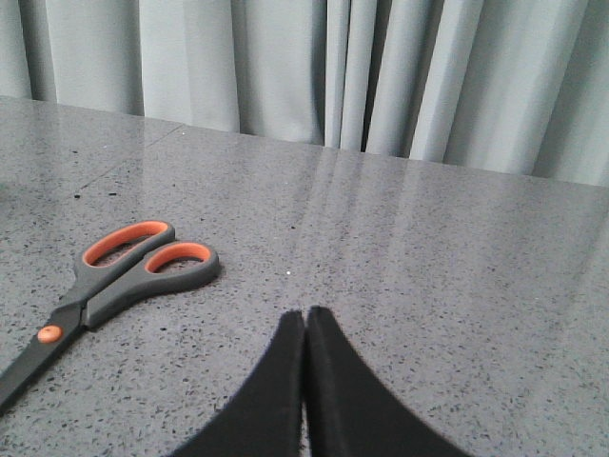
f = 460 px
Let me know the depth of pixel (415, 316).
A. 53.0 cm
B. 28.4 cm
B
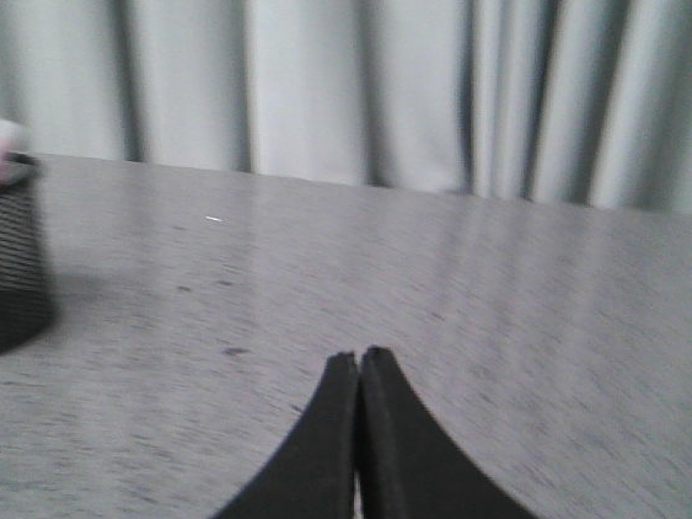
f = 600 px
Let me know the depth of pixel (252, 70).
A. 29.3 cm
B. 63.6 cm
B
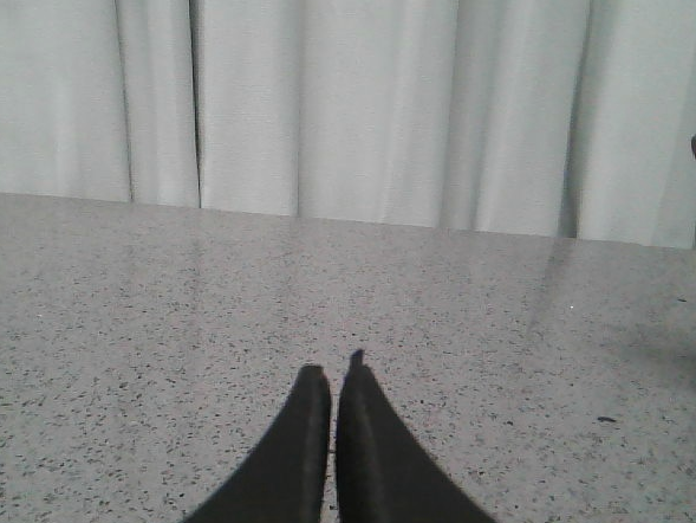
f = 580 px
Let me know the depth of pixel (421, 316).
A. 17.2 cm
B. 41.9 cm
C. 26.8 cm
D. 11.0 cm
B
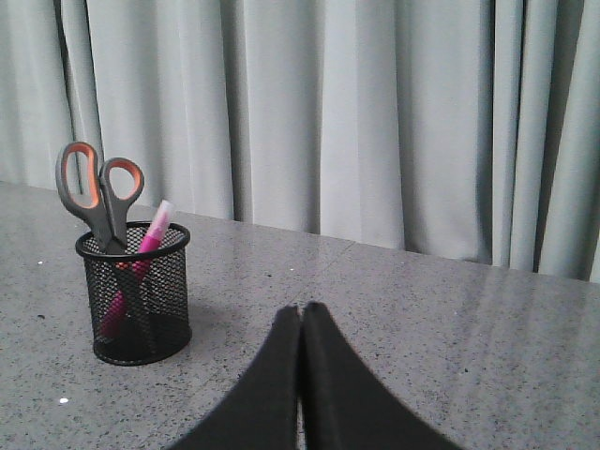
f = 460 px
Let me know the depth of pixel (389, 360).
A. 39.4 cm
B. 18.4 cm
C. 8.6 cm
A
